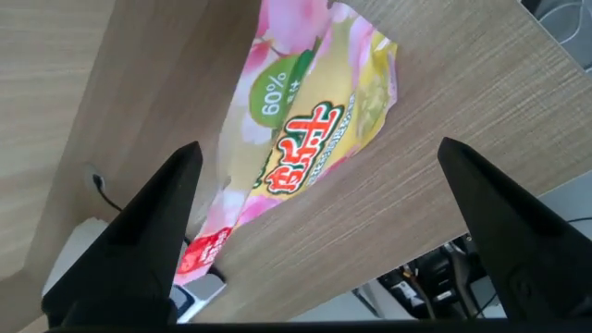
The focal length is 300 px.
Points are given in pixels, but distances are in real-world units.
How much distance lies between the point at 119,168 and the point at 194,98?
8.74 inches

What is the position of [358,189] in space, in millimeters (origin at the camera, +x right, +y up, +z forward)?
(72, -26, 339)

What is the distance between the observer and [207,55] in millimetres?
364

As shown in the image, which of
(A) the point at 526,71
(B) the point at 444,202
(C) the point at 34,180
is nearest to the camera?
(A) the point at 526,71

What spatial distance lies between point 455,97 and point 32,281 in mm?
1122

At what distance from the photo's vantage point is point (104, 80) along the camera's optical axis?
1.484ft

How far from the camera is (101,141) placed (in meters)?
0.506

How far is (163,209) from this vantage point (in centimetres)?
8.6

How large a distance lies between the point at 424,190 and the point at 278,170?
186 millimetres

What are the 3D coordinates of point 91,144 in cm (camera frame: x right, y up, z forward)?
(-35.4, 3.7, 52.3)

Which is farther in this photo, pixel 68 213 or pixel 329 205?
pixel 68 213

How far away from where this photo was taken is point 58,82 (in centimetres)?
42.5

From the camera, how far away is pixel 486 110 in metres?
0.265

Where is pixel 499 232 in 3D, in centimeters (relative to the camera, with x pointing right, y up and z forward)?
(5.8, -1.9, 8.4)

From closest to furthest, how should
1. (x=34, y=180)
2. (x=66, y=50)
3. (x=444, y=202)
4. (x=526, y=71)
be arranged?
1. (x=526, y=71)
2. (x=444, y=202)
3. (x=66, y=50)
4. (x=34, y=180)

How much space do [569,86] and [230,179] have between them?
0.906 ft

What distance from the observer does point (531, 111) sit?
252 mm

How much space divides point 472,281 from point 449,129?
76.4 centimetres

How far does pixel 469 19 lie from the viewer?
0.250m

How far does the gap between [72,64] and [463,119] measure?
0.495 metres

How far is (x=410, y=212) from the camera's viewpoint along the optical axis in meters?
0.322

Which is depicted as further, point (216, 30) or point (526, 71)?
point (216, 30)

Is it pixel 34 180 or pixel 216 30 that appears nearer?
pixel 216 30
